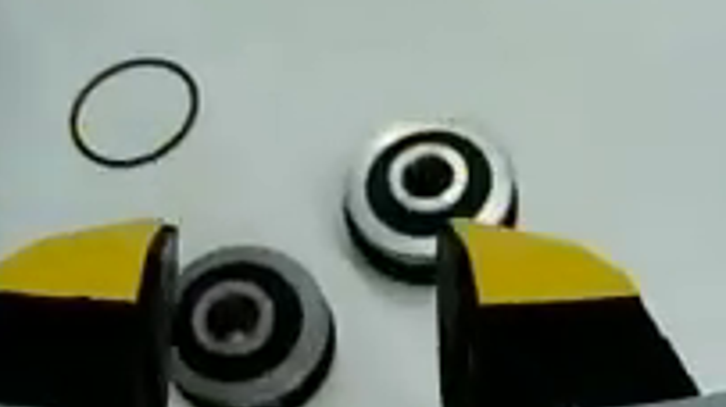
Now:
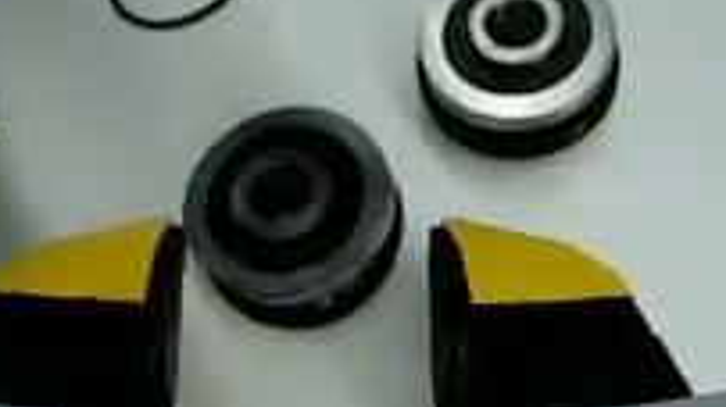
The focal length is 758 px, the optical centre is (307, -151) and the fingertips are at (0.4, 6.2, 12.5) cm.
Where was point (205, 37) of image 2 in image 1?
[159, 175]
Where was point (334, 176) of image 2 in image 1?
[277, 304]
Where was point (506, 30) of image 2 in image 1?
[419, 182]
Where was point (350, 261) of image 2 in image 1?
[292, 372]
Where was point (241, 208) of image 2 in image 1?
[200, 328]
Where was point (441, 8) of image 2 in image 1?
[365, 161]
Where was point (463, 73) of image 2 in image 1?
[383, 218]
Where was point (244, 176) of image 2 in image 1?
[202, 303]
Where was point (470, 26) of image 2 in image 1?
[389, 178]
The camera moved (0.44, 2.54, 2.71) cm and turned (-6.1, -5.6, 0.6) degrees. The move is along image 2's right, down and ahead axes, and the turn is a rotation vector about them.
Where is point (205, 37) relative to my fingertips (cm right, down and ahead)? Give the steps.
Match in image 1: (159, 175)
Lens distortion: too large to triangulate
Depth ≈ 19.3 cm
Right of the camera ≈ -2.7 cm
Down from the camera ≈ 4.9 cm
From the fingertips = (right, down, depth) - fingertips = (-2.7, 4.9, 19.3) - (0.4, 6.2, 12.5) = (-3.1, -1.3, 6.8) cm
Would the fingertips close on that exact spot? no
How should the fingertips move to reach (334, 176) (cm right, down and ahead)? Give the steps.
Match in image 1: (277, 304)
Lens distortion: too large to triangulate
Depth ≈ 13.5 cm
Right of the camera ≈ 0.5 cm
Down from the camera ≈ 6.3 cm
From the fingertips = (right, down, depth) - fingertips = (0.5, 6.3, 13.5) - (0.4, 6.2, 12.5) = (0.1, 0.1, 1.0) cm
Would the fingertips close on that exact spot? maybe
